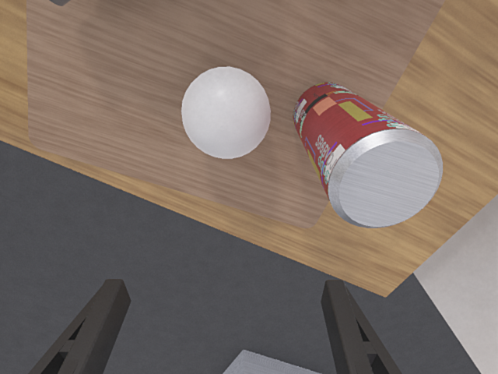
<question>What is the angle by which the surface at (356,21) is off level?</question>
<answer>0°</answer>
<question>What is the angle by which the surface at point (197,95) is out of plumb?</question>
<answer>40°</answer>
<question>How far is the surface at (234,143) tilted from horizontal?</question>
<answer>26°</answer>
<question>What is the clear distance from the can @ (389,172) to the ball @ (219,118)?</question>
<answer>2.2 cm</answer>
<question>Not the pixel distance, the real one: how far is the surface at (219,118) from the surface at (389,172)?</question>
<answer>10.7 cm</answer>
